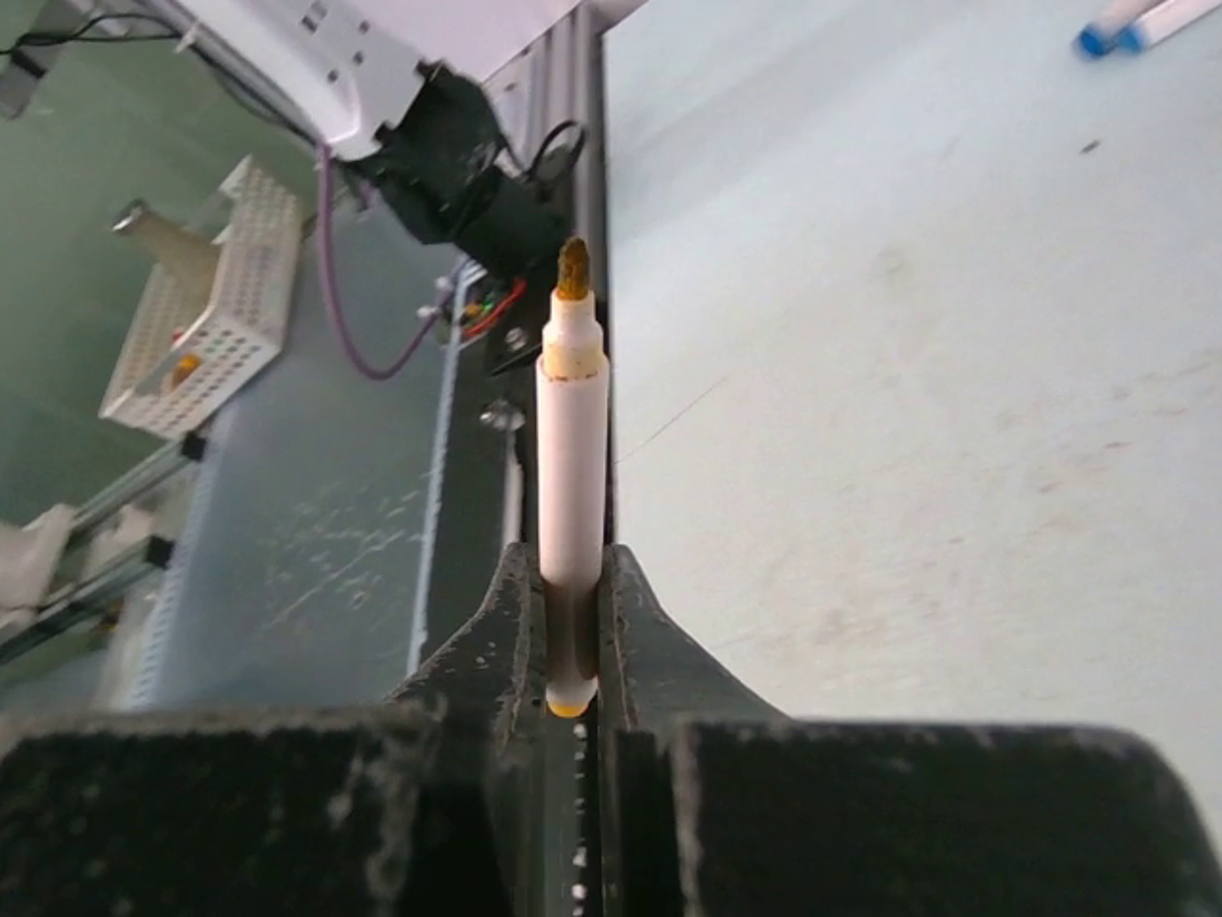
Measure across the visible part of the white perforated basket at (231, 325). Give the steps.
True size ≈ 32.9 cm
Edge pixels: (168, 437), (266, 174)
Size in pixels = √((266 − 168)² + (437 − 174)²) = 281 px
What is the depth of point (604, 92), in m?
0.652
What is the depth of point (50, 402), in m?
1.611
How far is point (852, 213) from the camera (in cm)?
41.8
